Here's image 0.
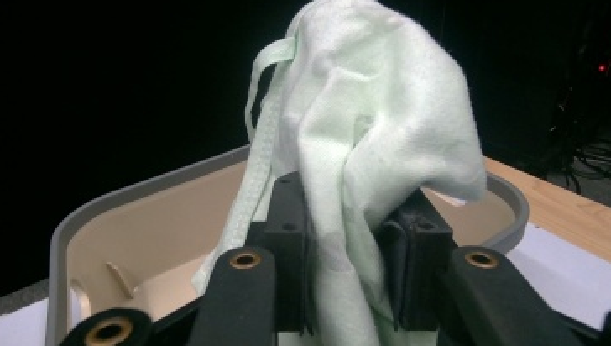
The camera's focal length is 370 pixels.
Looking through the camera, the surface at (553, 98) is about 1.3 meters away.
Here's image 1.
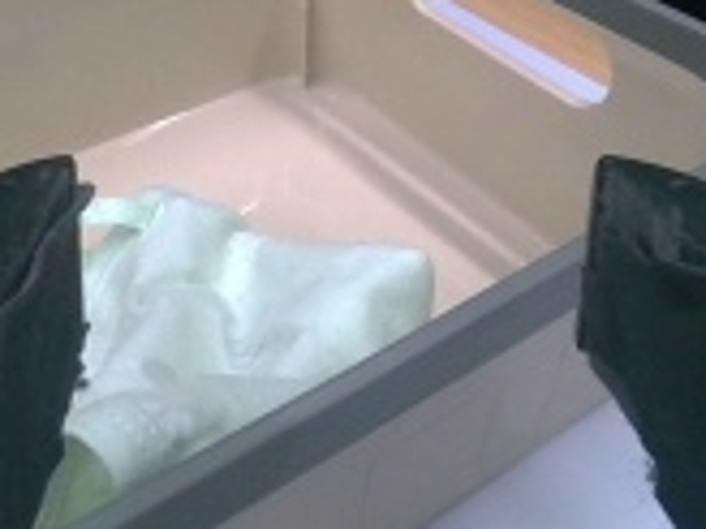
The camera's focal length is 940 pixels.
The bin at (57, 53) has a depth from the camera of 0.3 meters.
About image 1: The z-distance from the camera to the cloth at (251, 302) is 0.2 meters.
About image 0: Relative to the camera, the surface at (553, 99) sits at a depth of 1.3 meters.
